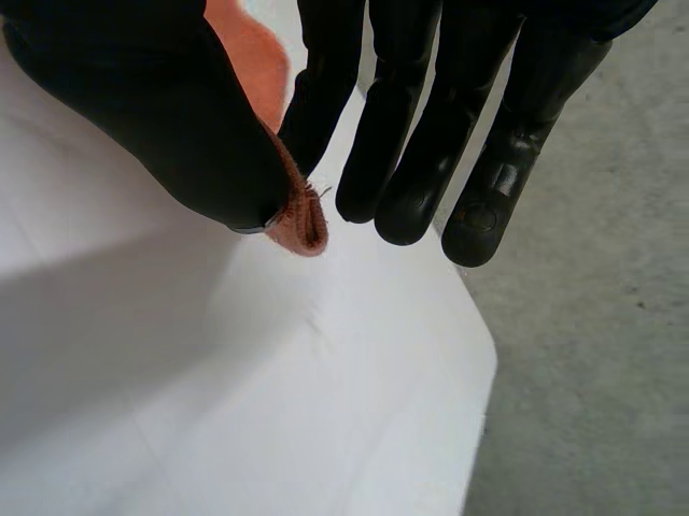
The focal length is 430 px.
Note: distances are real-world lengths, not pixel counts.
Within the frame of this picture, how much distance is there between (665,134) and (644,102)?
0.048 metres

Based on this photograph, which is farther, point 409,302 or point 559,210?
point 559,210

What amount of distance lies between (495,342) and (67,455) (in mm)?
631

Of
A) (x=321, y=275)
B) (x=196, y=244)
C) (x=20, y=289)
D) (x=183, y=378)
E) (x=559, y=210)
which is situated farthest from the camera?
(x=559, y=210)

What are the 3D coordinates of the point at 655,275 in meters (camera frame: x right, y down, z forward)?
(0.421, 0.029, 0.563)

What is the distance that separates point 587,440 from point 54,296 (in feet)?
2.489

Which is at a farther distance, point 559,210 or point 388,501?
point 559,210

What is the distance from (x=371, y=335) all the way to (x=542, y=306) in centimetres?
36.3

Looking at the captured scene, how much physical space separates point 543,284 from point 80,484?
61.3 centimetres

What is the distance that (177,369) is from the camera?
0.239m

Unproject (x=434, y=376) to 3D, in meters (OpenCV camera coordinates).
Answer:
(0.104, 0.136, 0.469)

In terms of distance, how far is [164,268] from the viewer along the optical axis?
25.8 centimetres

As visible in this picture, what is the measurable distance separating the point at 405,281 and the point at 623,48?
387 mm

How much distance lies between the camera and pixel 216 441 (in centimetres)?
24.0

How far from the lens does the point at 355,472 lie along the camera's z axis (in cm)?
31.6

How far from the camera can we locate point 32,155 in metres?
0.223

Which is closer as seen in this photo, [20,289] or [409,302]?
[20,289]

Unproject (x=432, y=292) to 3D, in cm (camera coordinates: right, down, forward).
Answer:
(12.1, 5.1, 56.0)

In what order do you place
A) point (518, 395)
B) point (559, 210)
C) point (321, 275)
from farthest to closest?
point (518, 395) → point (559, 210) → point (321, 275)

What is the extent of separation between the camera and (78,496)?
0.181 meters

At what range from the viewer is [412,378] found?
431 mm

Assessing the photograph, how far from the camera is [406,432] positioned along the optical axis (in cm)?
38.5

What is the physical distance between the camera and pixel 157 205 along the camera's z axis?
0.894ft
